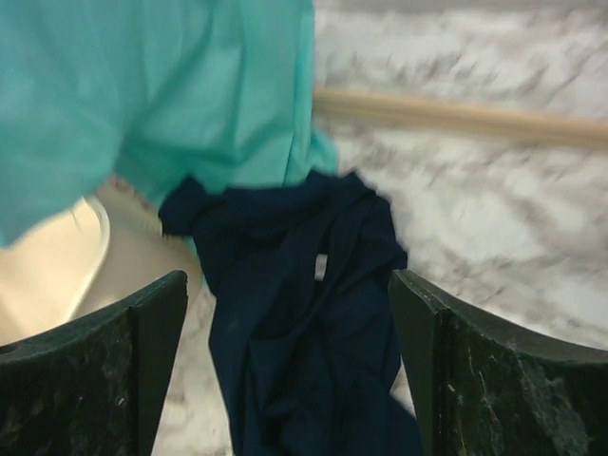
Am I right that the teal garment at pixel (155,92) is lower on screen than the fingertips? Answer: no
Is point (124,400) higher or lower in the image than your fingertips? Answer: lower
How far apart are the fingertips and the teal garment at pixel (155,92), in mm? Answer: 288
